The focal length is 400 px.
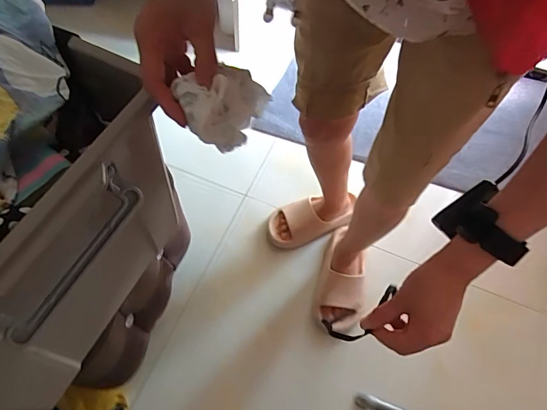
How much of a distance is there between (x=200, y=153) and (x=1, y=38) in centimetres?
64.2

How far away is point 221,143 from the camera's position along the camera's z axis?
0.36m

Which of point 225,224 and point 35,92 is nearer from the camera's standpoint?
point 35,92

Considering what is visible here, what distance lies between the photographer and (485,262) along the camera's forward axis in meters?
0.37

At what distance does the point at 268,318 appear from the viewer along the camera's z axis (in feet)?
3.15

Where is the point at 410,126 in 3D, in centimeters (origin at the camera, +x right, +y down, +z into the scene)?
(17.6, -10.2, 51.4)

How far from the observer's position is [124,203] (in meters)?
0.42

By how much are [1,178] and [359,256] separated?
0.76 metres

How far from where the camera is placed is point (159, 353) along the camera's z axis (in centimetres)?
88.1

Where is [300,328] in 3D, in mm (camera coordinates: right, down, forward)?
(62, 289, 936)

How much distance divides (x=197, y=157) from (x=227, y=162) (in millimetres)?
85

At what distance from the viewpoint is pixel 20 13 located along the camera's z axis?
413 millimetres

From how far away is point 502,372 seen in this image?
2.952ft

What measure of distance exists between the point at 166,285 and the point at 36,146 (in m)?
0.50

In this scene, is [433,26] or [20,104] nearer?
[20,104]

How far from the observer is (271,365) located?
91.3cm

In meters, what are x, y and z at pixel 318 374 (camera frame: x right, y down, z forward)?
(0.100, 0.372, 0.875)

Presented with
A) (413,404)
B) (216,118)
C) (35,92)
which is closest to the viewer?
(216,118)

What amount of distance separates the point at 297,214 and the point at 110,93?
633mm

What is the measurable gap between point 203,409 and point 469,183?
928 millimetres

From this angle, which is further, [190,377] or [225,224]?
[225,224]

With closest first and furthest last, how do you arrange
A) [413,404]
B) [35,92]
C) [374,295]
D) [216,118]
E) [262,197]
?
1. [216,118]
2. [35,92]
3. [413,404]
4. [374,295]
5. [262,197]

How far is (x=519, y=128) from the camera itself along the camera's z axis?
1.14 meters
